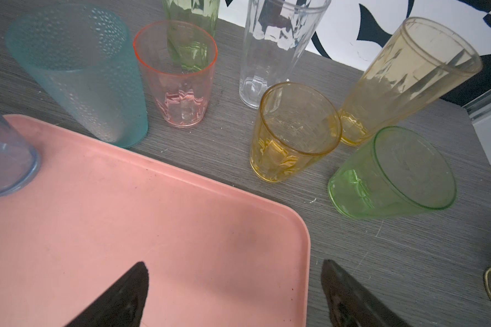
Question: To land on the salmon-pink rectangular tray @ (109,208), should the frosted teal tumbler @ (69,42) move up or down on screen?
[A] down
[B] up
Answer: [A] down

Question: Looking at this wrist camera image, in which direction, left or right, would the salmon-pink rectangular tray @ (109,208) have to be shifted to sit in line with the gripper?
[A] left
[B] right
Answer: [B] right

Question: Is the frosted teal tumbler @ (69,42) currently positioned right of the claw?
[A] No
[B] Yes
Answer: [A] No

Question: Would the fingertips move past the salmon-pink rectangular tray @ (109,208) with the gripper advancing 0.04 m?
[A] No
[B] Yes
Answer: [A] No

